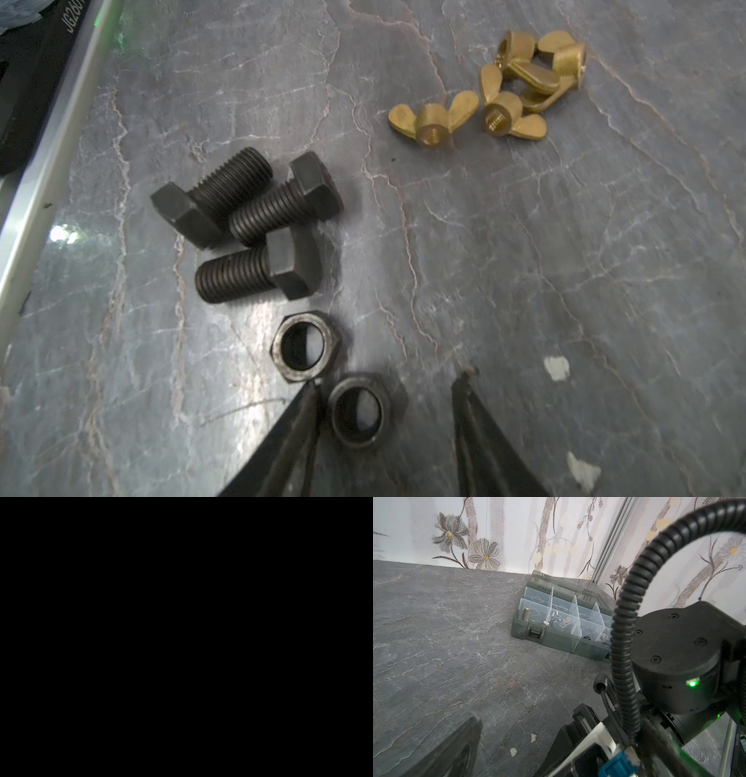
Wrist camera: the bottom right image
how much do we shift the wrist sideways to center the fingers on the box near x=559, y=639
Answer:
0.005 m to the right.
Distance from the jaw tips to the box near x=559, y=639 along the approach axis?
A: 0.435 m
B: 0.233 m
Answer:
B
